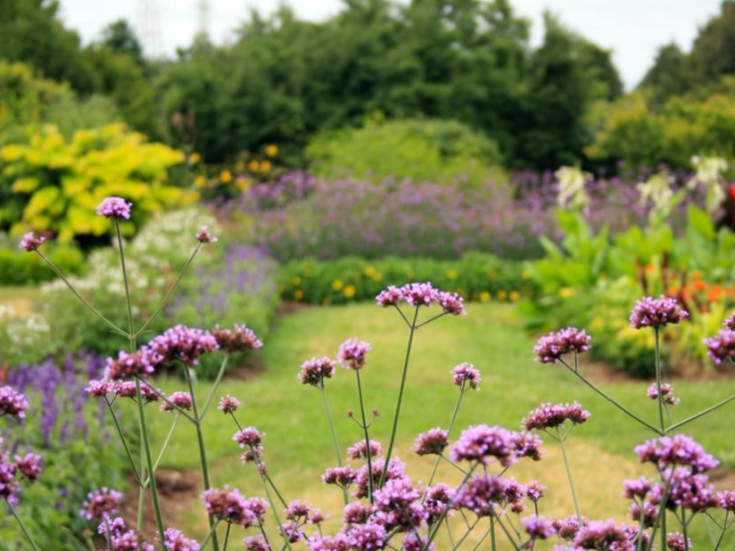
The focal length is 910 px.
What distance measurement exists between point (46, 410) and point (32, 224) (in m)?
9.65

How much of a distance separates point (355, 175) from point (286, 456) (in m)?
10.8

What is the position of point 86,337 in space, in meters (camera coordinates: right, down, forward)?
(-2.17, 0.48, 7.11)

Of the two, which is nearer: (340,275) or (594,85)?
(340,275)

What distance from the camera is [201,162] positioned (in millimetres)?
20184

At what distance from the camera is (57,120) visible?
15045mm

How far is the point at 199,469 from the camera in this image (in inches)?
219

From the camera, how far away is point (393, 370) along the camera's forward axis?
763 centimetres

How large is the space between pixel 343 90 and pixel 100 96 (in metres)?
5.70

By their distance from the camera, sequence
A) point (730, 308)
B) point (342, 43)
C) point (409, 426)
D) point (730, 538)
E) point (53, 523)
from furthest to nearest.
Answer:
point (342, 43)
point (730, 308)
point (409, 426)
point (730, 538)
point (53, 523)

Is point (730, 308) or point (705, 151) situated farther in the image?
point (705, 151)

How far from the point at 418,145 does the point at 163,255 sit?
8.54m

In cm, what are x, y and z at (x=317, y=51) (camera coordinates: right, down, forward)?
(-111, -502, 2055)

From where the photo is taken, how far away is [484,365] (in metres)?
7.67

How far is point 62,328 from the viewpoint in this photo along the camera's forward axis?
23.5ft

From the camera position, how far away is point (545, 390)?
272 inches

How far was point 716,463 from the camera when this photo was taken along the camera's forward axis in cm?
103

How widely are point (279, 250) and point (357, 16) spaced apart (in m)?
10.8

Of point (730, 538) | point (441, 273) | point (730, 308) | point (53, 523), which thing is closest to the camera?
point (53, 523)

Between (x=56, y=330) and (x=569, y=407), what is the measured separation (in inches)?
246

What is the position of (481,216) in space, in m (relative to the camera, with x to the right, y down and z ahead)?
(1.62, -0.85, 13.03)

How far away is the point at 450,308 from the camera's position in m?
1.63

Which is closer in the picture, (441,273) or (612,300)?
(612,300)
